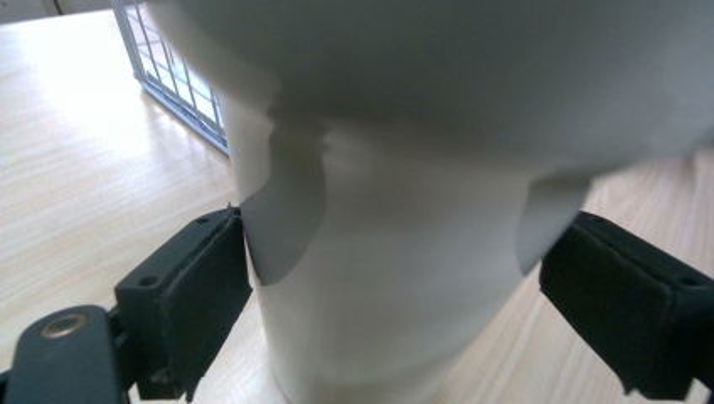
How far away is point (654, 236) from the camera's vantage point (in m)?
0.249

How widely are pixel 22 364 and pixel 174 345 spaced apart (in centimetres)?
2.0

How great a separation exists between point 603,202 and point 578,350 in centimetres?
13.7

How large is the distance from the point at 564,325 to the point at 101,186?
0.910 feet

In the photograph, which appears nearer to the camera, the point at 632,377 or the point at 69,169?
the point at 632,377

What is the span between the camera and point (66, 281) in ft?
0.580

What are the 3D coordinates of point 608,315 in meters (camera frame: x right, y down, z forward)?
(0.051, 0.023, 0.074)

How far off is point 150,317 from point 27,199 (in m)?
0.213

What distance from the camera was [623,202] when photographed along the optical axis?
27.2cm

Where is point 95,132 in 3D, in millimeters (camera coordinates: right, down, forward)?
(-187, -50, 258)

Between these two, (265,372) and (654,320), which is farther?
(265,372)

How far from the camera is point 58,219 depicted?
0.661 feet

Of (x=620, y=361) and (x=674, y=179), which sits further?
(x=674, y=179)

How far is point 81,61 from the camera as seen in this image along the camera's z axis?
1.075 ft

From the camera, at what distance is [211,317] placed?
7.8cm

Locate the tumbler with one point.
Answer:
(396, 209)

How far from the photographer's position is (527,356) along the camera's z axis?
175mm

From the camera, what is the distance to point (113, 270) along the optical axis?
18.4 cm
